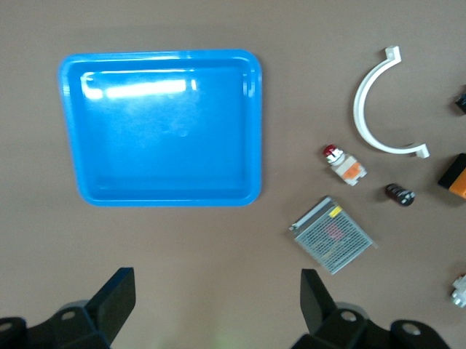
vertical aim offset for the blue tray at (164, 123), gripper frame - up by 12.8 cm
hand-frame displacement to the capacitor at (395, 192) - right by 29.3 cm, up by 0.7 cm and forward by 33.3 cm
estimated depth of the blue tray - 50.3 cm
